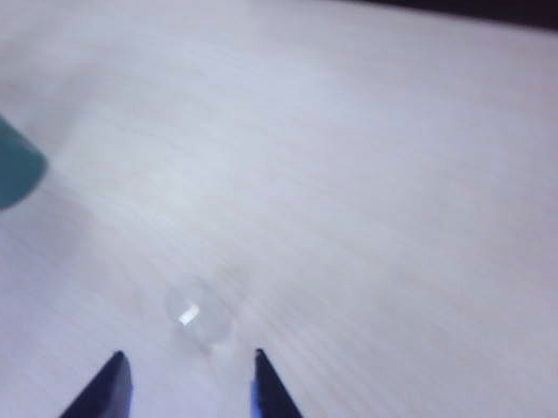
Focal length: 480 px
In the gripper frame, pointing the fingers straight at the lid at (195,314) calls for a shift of 13 mm to the left and 88 mm down.
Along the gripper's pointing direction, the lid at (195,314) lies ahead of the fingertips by 89 mm.
